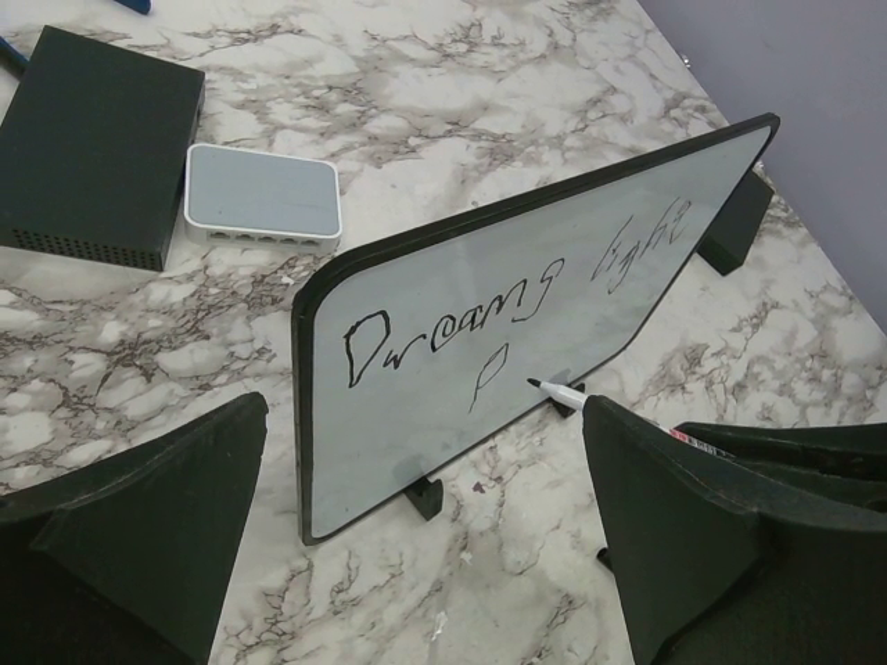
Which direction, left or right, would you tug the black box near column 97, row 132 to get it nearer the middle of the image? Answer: Right.
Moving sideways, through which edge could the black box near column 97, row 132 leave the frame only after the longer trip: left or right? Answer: Right.
